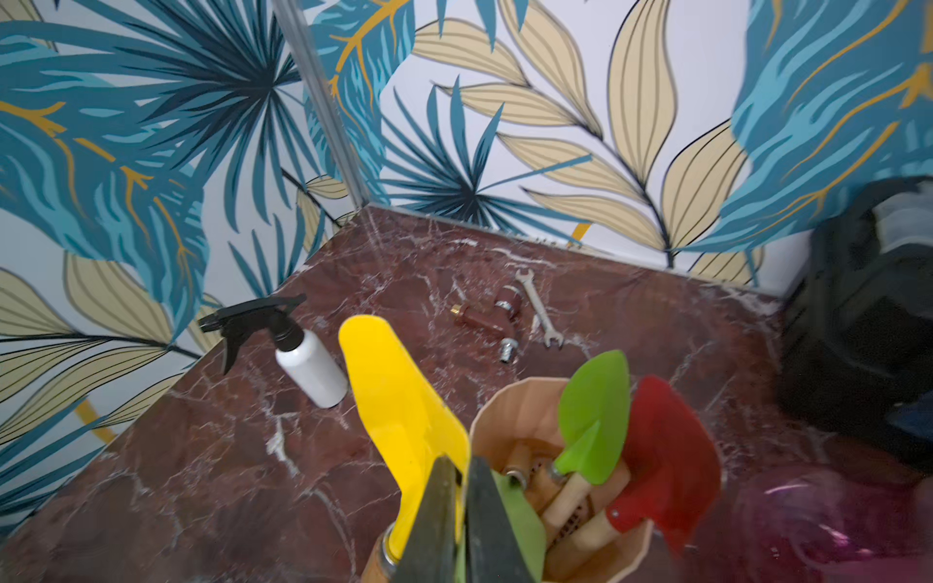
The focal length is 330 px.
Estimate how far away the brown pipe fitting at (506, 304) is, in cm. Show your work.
True size ≈ 7.1 cm
Endpoints: (485, 329), (518, 291)
Size in the image = sqrt((518 - 485)^2 + (329 - 291)^2) = 50 px
Depth = focal length * true size / size in the image = 330 * 7.1 / 50 = 46.9 cm
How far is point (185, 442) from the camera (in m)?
0.436
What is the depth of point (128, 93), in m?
0.428
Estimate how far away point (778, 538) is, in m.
0.273
